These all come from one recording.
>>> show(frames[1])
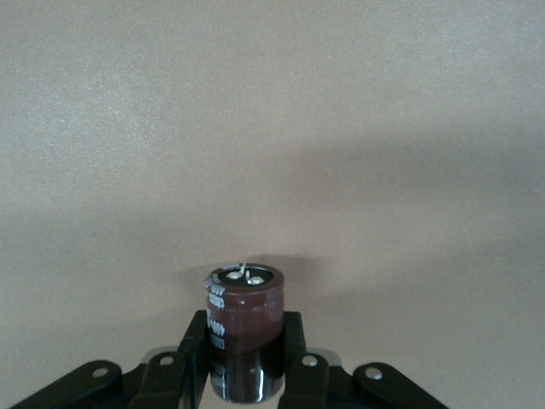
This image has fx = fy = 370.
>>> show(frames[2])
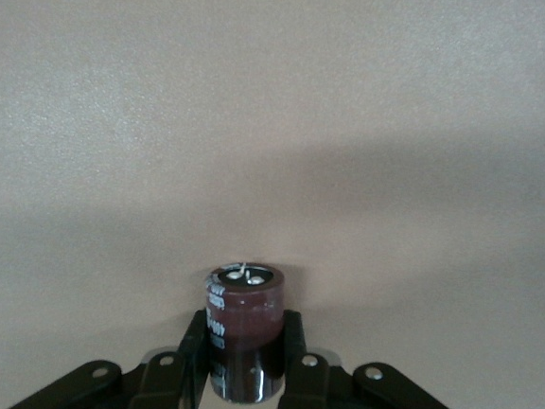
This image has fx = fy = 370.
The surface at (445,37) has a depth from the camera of 5 inches.
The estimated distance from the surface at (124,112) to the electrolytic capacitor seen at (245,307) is 4 inches.
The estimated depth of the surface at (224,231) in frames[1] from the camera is 7 inches.
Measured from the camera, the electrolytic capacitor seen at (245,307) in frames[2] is 5 inches away.
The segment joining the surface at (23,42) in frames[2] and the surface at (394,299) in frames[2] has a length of 7 inches.
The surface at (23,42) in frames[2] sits 6 inches from the camera.
